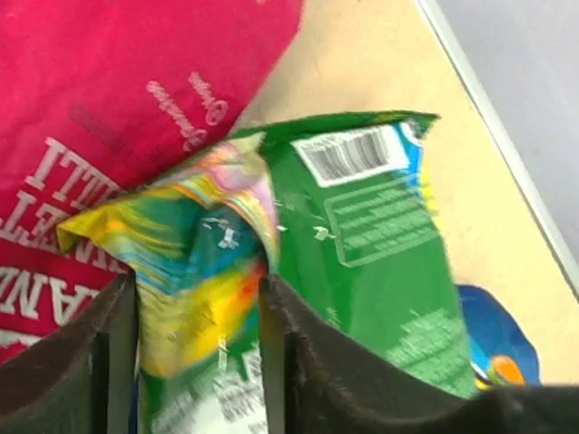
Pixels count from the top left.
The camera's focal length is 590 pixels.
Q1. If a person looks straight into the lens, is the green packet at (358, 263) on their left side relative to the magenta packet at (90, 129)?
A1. yes

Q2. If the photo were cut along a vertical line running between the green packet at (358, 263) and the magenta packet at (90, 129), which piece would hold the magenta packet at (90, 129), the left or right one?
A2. left

